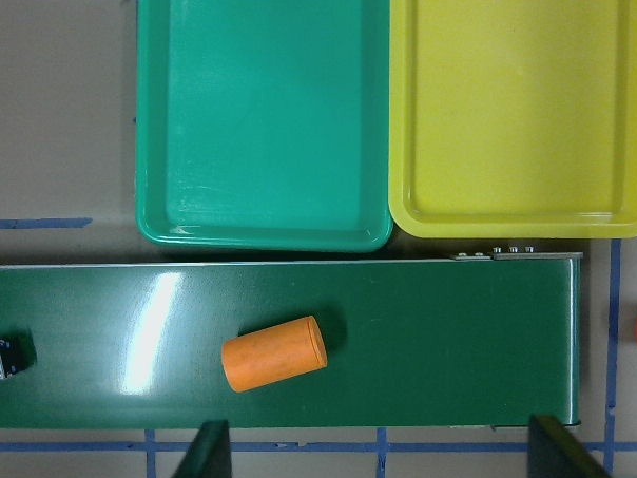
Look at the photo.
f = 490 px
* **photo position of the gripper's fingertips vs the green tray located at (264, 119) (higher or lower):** Lower.
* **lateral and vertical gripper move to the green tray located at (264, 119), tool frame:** Left: 9 cm / up: 16 cm.
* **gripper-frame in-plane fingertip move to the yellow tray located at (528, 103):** Right: 18 cm / up: 18 cm.
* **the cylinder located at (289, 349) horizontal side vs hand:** Left.
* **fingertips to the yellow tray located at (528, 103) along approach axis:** 35 cm.
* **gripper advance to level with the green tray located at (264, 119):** 35 cm.
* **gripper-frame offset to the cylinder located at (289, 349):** Left: 6 cm / down: 5 cm / forward: 26 cm.
